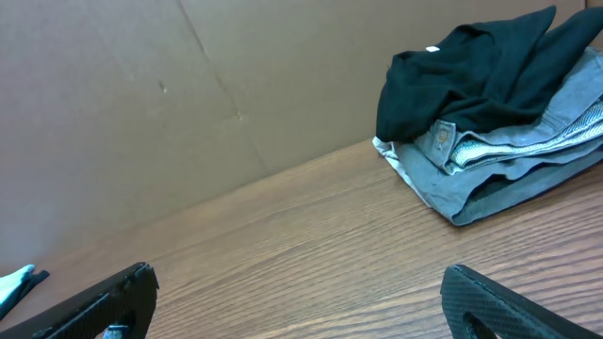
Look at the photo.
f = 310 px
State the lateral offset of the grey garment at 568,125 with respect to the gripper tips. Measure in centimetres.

It comes to 27.1 centimeters right.

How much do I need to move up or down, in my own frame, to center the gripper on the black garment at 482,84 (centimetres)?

Just 1.2 centimeters up.

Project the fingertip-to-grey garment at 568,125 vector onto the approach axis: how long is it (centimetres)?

22.6 centimeters forward.

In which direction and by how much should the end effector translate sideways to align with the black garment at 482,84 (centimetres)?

That's 21.8 centimeters right.

